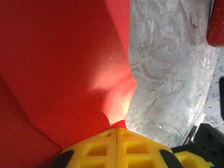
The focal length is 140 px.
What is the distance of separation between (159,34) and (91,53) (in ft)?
0.24

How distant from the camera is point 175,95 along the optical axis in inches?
7.55

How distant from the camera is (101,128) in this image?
0.08 metres

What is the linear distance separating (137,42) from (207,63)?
1.047ft

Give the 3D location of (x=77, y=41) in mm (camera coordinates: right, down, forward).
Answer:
(-15, -17, 55)

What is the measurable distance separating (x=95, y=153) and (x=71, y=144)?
0.01 metres

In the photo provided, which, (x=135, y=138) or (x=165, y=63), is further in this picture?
(x=165, y=63)

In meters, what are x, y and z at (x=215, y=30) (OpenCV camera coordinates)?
(0.168, -0.089, 0.225)

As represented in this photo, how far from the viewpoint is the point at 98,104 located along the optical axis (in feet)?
0.24

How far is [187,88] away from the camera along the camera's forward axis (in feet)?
0.77

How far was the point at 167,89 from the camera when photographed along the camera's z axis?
0.515 feet

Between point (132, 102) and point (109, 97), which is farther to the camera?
point (132, 102)

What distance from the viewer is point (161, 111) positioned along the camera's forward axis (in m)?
0.16

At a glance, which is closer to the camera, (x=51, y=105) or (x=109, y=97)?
(x=51, y=105)

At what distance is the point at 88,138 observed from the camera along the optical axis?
0.07m

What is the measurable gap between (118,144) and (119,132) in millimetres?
14

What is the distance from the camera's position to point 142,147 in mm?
70
